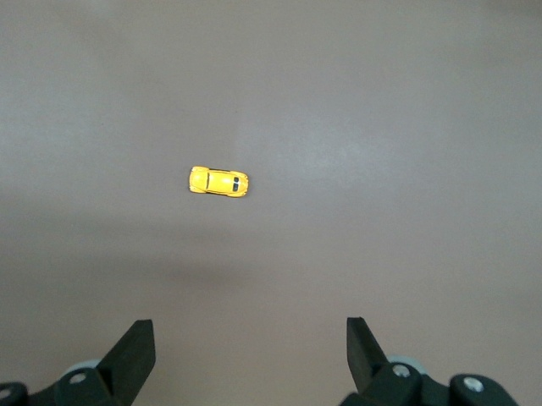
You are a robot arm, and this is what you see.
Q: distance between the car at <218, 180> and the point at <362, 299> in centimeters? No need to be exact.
35
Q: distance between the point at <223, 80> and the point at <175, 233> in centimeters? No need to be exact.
30
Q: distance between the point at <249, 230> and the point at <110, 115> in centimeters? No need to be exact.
33
